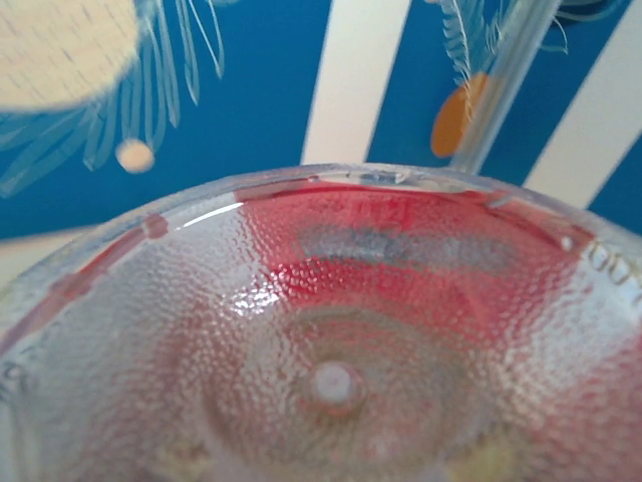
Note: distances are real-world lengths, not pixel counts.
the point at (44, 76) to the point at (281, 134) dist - 265 millimetres
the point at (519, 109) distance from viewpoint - 714 millimetres
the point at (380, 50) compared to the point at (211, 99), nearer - the point at (211, 99)
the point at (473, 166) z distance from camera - 802 millimetres
